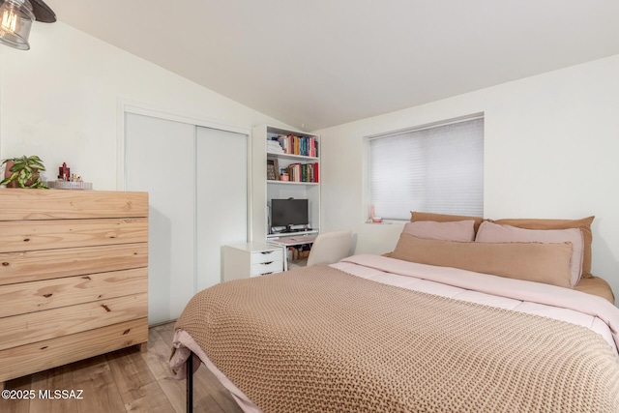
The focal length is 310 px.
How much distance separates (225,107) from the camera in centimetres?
334

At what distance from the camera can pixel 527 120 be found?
232 cm

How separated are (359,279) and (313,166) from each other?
2.23 m

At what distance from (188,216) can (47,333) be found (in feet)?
4.60

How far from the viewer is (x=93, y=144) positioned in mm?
2564

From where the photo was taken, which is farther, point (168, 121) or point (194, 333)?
point (168, 121)

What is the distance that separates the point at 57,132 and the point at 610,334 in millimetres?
3525

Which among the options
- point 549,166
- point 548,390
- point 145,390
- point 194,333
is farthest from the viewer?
point 549,166

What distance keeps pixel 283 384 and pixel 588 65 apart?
266cm

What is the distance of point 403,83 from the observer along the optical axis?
261cm

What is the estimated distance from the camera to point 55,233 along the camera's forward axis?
200 cm

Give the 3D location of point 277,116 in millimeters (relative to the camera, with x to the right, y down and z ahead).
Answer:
(-382, -1061, 3689)

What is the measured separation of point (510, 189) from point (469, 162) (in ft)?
1.49

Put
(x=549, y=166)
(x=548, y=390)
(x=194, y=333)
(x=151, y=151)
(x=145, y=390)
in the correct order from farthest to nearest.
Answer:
(x=151, y=151) > (x=549, y=166) > (x=145, y=390) > (x=194, y=333) > (x=548, y=390)

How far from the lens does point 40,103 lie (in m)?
2.34

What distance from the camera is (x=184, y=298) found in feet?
10.1

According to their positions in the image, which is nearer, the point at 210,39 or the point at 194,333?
the point at 194,333

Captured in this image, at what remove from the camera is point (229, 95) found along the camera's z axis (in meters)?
3.29

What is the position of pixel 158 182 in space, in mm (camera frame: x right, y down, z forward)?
(-1409, -225, 2910)

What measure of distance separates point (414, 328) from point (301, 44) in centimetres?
205

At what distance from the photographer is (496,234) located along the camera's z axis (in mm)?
2105

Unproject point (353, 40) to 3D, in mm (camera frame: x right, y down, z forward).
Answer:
(305, -1152, 2166)

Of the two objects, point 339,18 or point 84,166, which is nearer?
point 339,18
